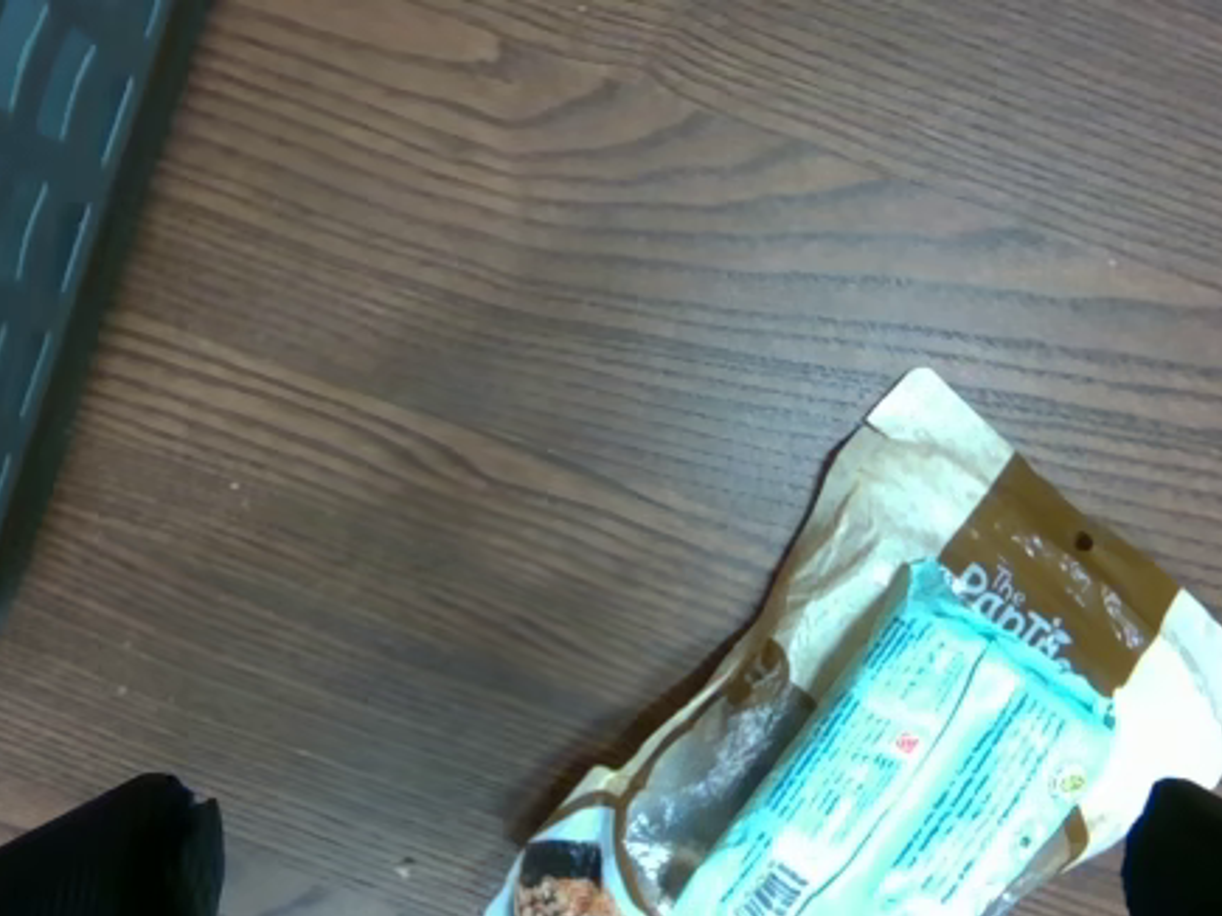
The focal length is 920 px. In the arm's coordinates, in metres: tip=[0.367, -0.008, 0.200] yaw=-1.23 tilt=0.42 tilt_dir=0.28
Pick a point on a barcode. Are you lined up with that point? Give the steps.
Barcode: pixel (776, 900)
Going straight down, the gripper lands at: (620, 587)
Offset right in the picture ≈ 0.044 m
Offset up in the picture ≈ -0.081 m
Picture right, in the arm's axes = (cos(yaw), sin(yaw)) = (cos(-1.23), sin(-1.23)) = (0.334, -0.942)
Picture up, in the arm's axes = (-sin(yaw), cos(yaw)) = (0.942, 0.334)
Move = offset right * picture right + offset up * picture up = 0.044 * (0.334, -0.942) + (-0.081) * (0.942, 0.334) = (-0.062, -0.069) m
Target = tip + move = (0.367, -0.008) + (-0.062, -0.069) = (0.305, -0.077) m
Length of the move = sqrt((-0.062)^2 + (-0.069)^2) = 0.093 m
Lined up (within 0.02 m)? 0.093 >= 0.02, so no
